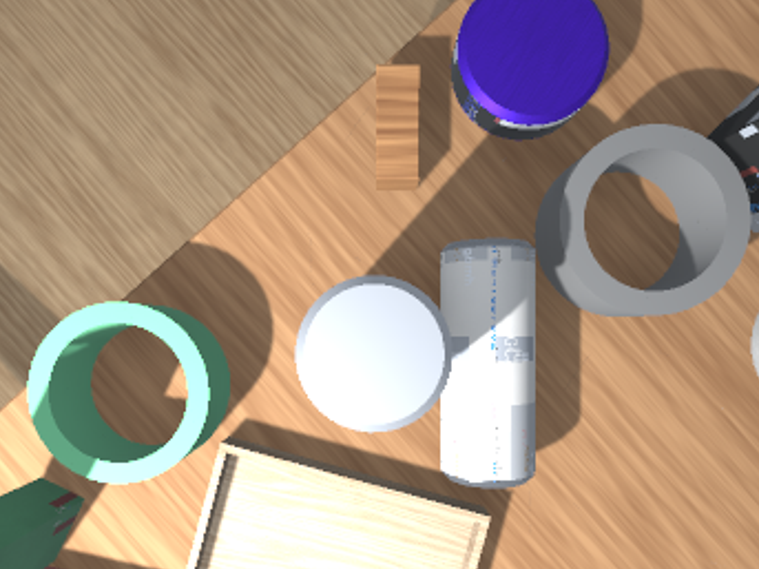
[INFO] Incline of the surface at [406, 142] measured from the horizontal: 1°
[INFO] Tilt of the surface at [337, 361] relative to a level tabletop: 0°
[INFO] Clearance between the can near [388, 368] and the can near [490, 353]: 0.6 centimetres
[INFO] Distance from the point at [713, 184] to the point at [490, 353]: 15.1 centimetres
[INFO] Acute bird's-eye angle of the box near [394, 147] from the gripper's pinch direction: 89°
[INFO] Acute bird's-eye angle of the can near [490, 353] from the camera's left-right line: 90°
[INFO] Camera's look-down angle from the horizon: 86°
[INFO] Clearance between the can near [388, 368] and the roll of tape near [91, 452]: 5.8 centimetres
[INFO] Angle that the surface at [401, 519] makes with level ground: 0°
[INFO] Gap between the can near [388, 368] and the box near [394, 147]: 6.2 centimetres
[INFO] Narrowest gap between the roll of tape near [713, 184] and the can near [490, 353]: 0.9 centimetres
